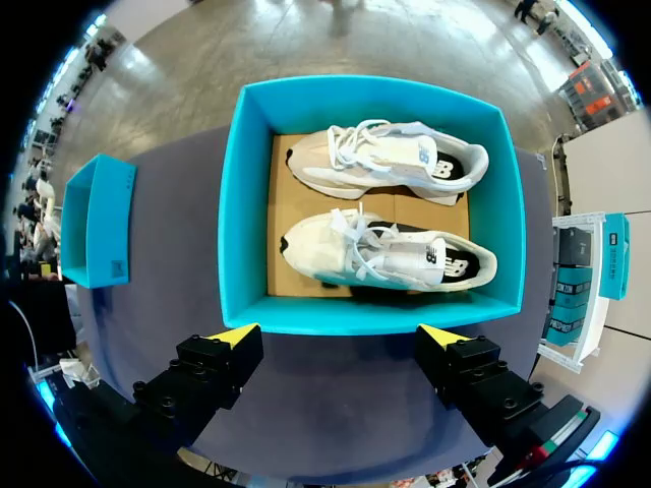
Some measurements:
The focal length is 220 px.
Query: Distance of the turquoise cardboard shoebox seen at (x=233, y=204) from the lens? [cm] Reply in plain English.
Result: Around 21.7 centimetres.
Query: Distance of pixel (x=232, y=251) from the lens? [cm] Reply in plain English.
Result: Around 21.8 centimetres.
Query: Distance of pixel (x=244, y=150) from the lens? [cm] Reply in plain English.
Result: Around 22.8 centimetres.
Query: Distance of pixel (x=401, y=100) from the lens? [cm] Reply in plain English.
Result: Around 23.2 centimetres.
Query: Distance of pixel (x=206, y=307) from the lens? [cm] Reply in plain English.
Result: Around 34.1 centimetres.
Query: Distance of pixel (x=214, y=189) from the lens? [cm] Reply in plain English.
Result: Around 33.9 centimetres.
